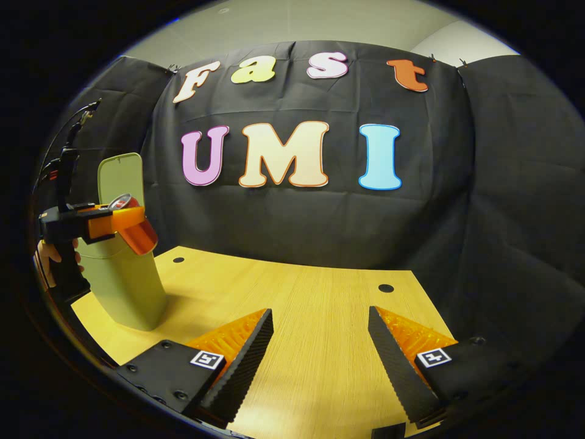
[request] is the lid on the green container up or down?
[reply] The lid is up, so the container is open.
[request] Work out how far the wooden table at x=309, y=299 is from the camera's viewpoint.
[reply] 0.534 m
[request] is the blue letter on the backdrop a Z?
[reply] No, the blue letter is an I.
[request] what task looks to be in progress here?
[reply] Putting a can in the bin
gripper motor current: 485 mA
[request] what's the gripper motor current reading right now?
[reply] The gripper motor current is 485 mA.
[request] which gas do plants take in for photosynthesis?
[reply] Plants take in carbon dioxide for photosynthesis.
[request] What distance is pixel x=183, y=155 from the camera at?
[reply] 0.820 m
